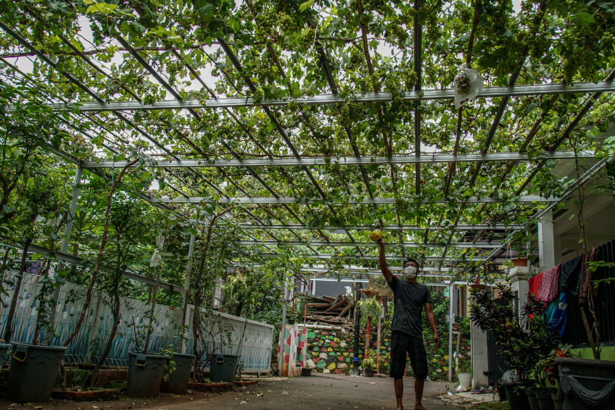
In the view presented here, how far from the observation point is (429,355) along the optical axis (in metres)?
17.6

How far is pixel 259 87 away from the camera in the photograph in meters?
5.00

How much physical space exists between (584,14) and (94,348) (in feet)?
21.4

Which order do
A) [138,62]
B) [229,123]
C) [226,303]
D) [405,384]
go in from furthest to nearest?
[405,384]
[226,303]
[229,123]
[138,62]

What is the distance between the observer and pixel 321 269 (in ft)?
49.2

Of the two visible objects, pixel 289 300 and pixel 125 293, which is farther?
pixel 289 300

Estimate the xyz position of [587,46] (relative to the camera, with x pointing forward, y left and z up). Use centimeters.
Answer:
(387, -238, 134)

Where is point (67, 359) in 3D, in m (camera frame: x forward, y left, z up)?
(5.72, 2.96, -1.90)

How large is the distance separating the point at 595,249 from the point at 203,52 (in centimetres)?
488

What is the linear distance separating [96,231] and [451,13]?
30.7 ft

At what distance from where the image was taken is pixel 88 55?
485 cm

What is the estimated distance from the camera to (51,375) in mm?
4648

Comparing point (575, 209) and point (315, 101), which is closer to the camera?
point (315, 101)

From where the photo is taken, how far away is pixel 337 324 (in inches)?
788

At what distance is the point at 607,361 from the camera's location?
152 inches

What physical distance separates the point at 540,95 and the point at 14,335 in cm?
621

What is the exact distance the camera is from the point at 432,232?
1062cm

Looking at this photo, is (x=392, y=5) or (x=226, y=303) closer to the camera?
(x=392, y=5)

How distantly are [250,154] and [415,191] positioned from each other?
290 centimetres

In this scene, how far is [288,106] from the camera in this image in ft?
16.6

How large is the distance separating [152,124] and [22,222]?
209cm

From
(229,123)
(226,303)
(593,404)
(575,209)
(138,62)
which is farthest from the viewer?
(226,303)

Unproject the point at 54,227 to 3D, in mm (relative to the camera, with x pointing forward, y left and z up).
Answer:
(5649, 3101, -269)
